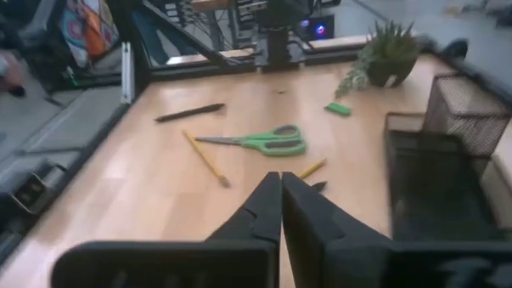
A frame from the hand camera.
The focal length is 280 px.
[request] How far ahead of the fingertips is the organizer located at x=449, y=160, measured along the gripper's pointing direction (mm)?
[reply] ~200 millimeters
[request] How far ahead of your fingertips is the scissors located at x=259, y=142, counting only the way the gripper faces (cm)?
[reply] ~32.5 centimeters
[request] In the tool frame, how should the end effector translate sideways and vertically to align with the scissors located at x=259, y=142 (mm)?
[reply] left: 4 millimeters, down: 102 millimeters
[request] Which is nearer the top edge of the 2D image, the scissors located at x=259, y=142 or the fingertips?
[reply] the scissors located at x=259, y=142
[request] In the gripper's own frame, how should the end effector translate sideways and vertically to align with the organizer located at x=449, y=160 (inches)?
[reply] right: 8.5 inches, down: 3.0 inches
